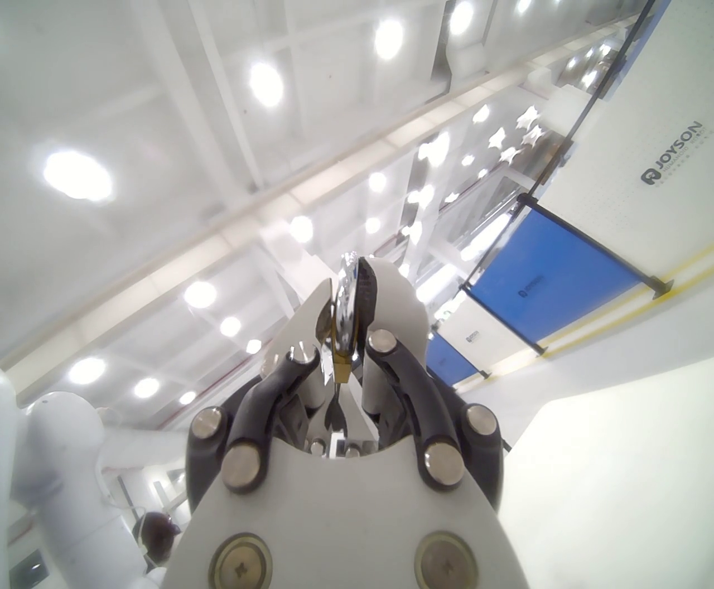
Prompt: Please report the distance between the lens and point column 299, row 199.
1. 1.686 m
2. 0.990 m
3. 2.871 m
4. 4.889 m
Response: 3

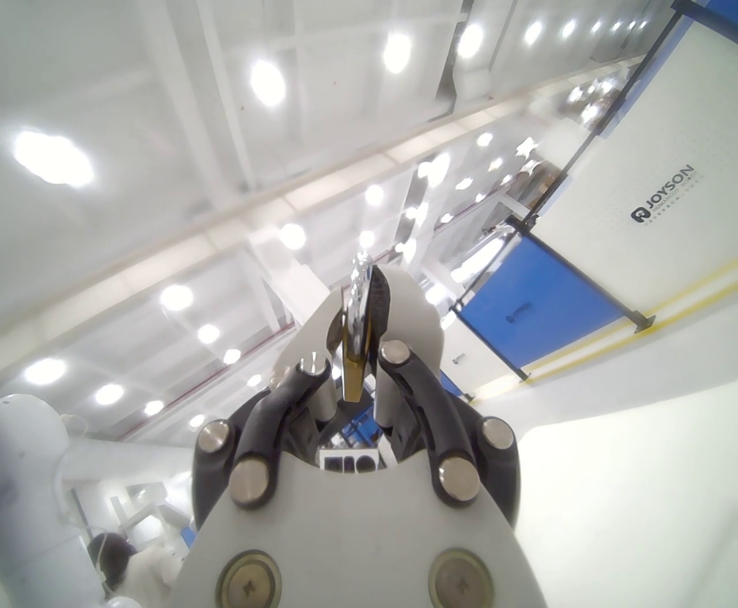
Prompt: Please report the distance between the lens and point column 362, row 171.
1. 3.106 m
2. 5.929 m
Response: 1

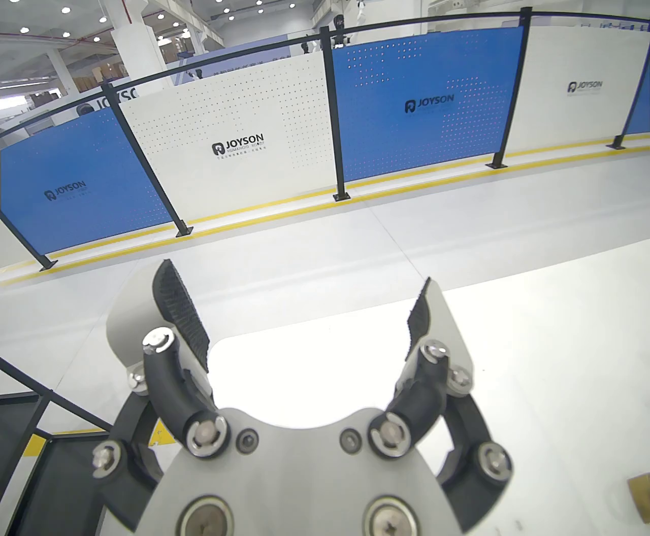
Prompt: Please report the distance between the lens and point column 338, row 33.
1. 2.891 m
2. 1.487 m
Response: 2

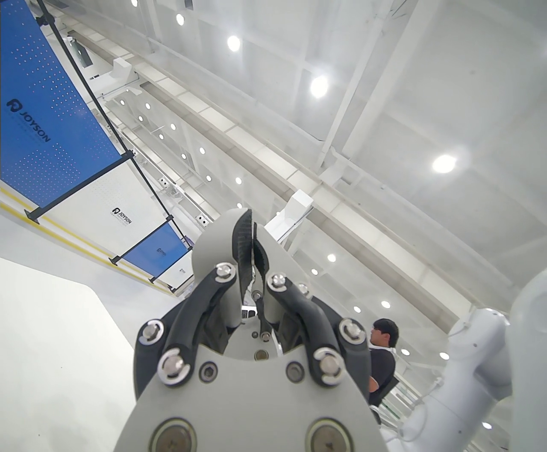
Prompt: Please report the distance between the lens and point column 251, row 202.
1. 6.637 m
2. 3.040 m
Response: 1

